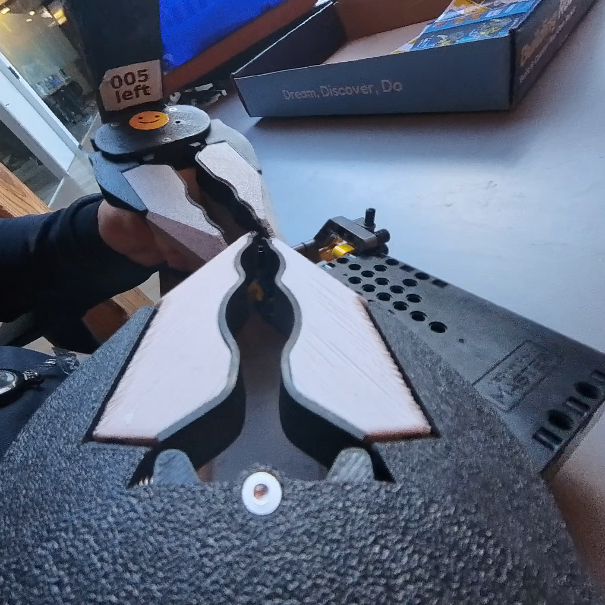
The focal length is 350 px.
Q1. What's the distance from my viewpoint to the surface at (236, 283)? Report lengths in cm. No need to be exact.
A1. 10 centimetres

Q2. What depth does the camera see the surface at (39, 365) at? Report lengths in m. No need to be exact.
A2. 0.24 metres

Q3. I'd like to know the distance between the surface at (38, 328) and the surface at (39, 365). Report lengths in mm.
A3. 172 millimetres

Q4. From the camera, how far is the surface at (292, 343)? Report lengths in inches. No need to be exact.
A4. 3 inches

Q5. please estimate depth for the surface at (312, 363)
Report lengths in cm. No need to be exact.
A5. 8 centimetres

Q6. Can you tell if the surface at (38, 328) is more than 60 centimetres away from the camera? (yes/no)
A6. no

